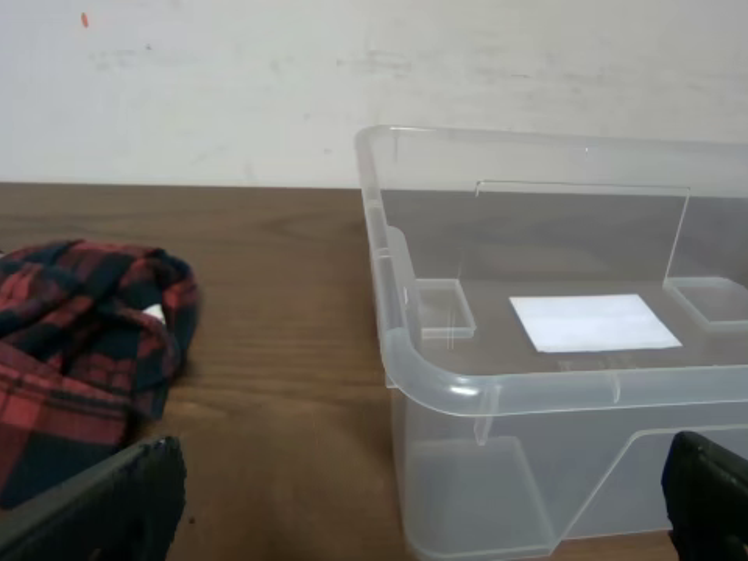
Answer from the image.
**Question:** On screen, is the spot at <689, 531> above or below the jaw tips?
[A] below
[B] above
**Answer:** [A]

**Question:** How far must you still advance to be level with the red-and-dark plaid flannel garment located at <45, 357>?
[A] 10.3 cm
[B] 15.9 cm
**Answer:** [B]

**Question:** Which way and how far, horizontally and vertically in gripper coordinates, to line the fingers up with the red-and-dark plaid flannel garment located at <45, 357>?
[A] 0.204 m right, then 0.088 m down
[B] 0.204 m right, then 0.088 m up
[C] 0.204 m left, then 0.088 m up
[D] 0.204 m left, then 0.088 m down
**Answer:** [D]

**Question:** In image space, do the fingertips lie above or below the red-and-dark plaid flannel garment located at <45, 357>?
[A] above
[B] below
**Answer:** [B]

